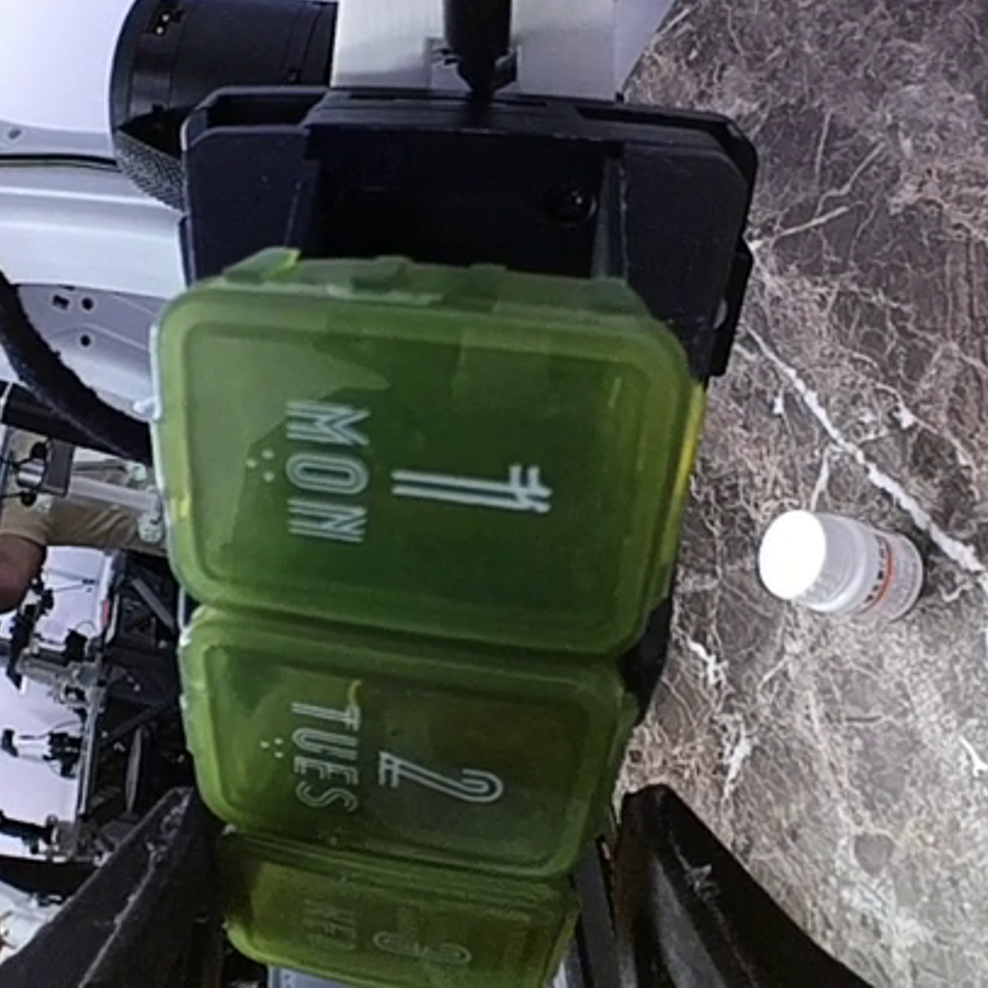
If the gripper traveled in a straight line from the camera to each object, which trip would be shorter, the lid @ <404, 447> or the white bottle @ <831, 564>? The lid.
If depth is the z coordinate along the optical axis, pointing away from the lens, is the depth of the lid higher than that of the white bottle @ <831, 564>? No.
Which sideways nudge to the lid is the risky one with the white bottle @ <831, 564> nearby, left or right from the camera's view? Right.
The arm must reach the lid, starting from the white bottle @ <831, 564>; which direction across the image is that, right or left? Left.
